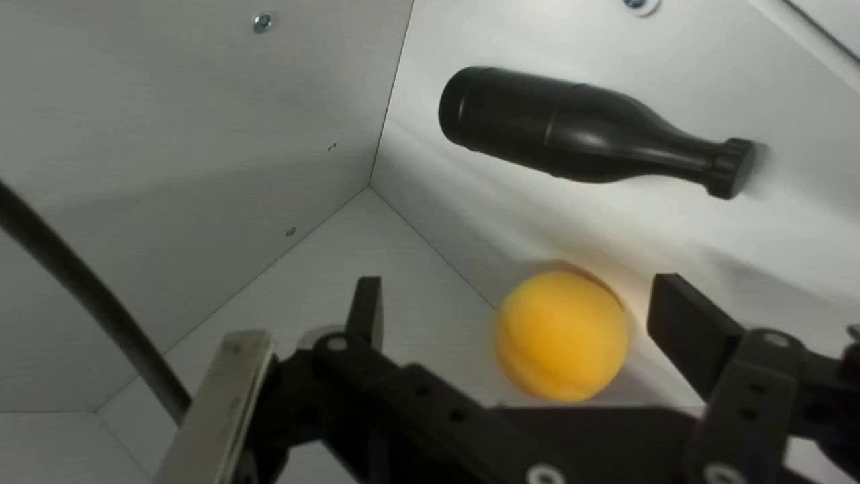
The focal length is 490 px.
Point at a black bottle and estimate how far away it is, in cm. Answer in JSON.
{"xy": [584, 124], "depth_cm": 17.8}
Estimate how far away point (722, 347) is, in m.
0.121
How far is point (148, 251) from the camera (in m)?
0.208
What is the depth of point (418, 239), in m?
0.375
